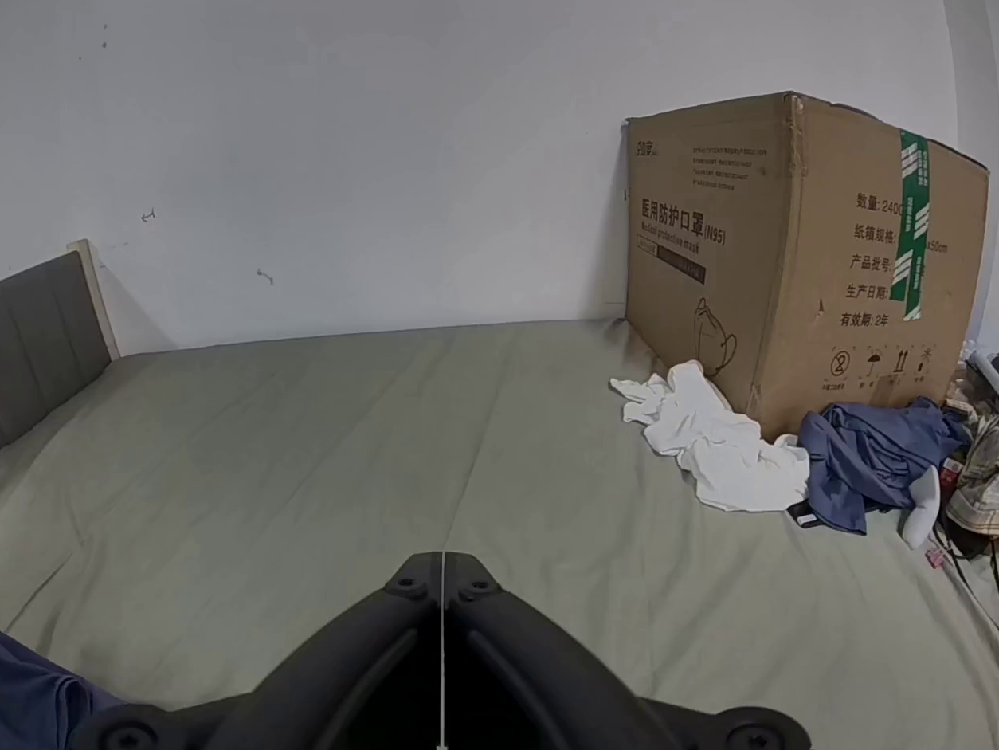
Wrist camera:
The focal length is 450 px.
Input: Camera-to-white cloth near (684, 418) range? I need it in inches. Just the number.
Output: 23.5
